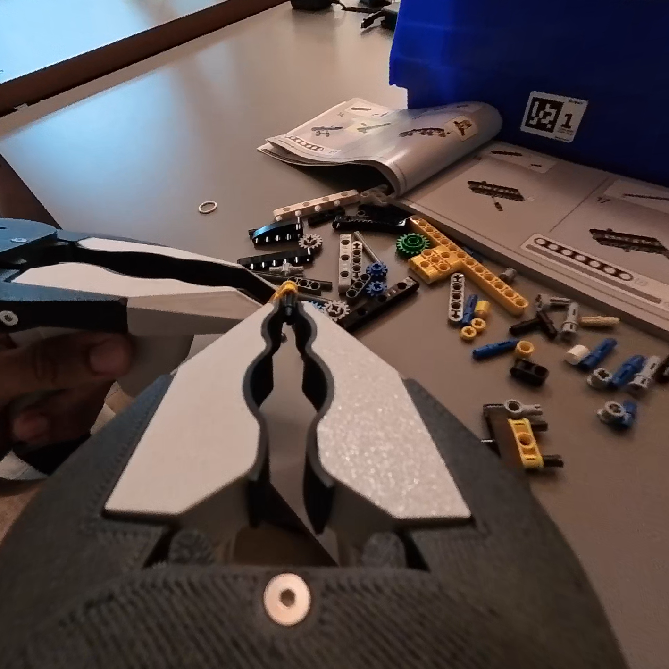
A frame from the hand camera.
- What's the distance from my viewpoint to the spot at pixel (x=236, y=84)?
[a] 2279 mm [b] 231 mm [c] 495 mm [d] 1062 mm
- c
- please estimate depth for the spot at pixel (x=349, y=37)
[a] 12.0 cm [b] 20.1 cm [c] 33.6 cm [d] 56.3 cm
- d
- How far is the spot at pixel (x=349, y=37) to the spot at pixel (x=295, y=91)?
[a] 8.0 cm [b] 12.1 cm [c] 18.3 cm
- c
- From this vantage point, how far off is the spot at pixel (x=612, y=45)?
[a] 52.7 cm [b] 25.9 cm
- b
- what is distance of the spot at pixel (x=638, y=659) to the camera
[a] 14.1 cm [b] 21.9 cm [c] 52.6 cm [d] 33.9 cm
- a
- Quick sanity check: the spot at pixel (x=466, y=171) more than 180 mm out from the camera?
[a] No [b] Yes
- b
